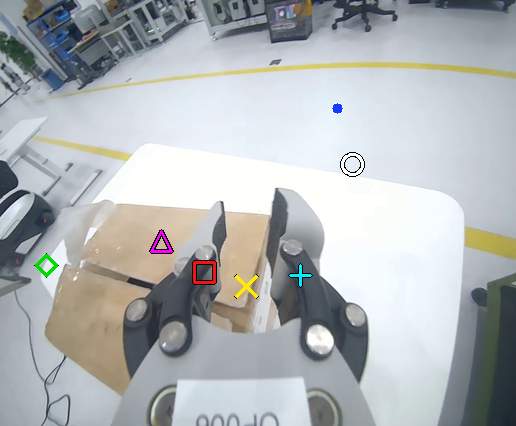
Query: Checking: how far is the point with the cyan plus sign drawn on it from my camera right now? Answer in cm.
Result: Roughly 8cm
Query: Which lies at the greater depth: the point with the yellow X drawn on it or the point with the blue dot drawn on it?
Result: The point with the blue dot drawn on it
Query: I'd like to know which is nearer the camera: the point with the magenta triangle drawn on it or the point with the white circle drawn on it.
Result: The point with the magenta triangle drawn on it
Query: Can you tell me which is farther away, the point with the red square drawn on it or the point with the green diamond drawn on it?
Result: The point with the green diamond drawn on it
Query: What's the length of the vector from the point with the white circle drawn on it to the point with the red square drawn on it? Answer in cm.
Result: Roughly 128cm
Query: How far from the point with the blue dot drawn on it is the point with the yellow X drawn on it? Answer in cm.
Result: Roughly 159cm
